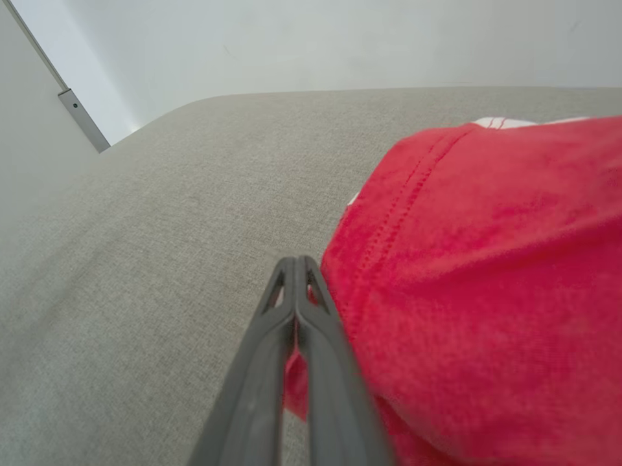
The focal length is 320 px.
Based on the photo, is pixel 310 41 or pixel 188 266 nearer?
pixel 188 266

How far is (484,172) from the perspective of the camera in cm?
11.1

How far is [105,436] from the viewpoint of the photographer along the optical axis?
0.14 meters

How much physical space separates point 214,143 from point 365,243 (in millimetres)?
277

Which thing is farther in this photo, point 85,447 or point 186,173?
point 186,173

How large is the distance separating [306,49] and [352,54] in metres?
0.09

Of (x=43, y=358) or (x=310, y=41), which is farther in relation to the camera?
(x=310, y=41)

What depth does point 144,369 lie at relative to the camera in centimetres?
15.6

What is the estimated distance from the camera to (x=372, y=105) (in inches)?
11.75

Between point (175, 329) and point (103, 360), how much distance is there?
0.05 meters

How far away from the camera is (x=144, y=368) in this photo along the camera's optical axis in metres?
0.16

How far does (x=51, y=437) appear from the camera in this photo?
148 millimetres

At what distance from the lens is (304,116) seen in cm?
32.2

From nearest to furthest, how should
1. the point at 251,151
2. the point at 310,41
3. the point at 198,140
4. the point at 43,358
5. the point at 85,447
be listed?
the point at 85,447 → the point at 43,358 → the point at 251,151 → the point at 198,140 → the point at 310,41

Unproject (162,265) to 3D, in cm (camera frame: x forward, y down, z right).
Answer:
(21.1, 2.2, -10.1)

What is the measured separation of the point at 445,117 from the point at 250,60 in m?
0.54

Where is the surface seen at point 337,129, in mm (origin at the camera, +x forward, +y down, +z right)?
(275, -87, 23)

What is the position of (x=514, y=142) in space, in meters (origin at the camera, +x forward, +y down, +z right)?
(0.118, -0.033, 0.075)

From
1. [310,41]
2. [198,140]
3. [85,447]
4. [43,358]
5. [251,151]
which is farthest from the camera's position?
[310,41]

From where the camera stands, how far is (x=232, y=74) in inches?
27.62

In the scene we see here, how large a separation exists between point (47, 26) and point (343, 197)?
103.6 cm

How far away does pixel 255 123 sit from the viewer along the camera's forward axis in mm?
350

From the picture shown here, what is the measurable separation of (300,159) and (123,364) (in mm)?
182
